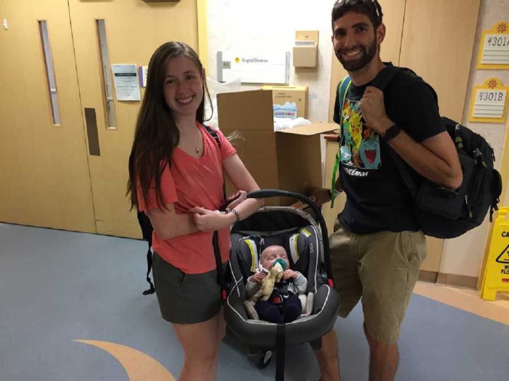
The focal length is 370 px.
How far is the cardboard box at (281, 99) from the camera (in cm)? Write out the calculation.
Edge pixels: (262, 88), (307, 88)
Physical span ≈ 33.8 cm
Apparent span = 307 - 262 = 45 px
Depth = focal length · physical span / apparent span = 370 · 33.8 / 45 = 277.9 cm
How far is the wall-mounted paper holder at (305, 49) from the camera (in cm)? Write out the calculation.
Edge pixels: (305, 30), (305, 68)
Physical span ≈ 27.5 cm
Apparent span = 68 - 30 = 38 px
Depth = focal length · physical span / apparent span = 370 · 27.5 / 38 = 267.8 cm
